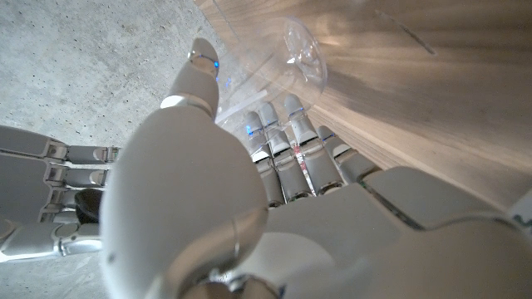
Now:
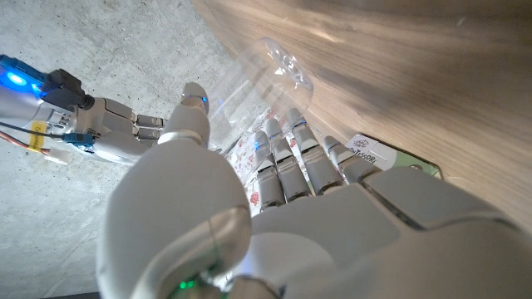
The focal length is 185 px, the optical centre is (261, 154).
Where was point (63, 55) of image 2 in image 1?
[76, 79]
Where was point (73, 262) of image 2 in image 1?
out of view
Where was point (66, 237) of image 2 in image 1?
[60, 278]
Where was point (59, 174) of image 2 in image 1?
hidden
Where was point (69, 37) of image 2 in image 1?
[83, 61]
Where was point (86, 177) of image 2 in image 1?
hidden
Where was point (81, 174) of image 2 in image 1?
hidden
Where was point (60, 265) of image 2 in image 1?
out of view
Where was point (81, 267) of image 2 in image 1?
out of view
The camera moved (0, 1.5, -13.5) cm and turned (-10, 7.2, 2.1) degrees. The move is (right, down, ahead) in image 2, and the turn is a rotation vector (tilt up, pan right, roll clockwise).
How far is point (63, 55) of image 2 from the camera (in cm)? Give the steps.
Match in image 1: (76, 79)
Lens distortion: small, but non-square pixels can throw off triangulation
Estimated depth ≈ 53.3 cm
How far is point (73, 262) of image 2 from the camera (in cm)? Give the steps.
Match in image 1: out of view, so can't triangulate
Estimated depth ≈ 95.1 cm
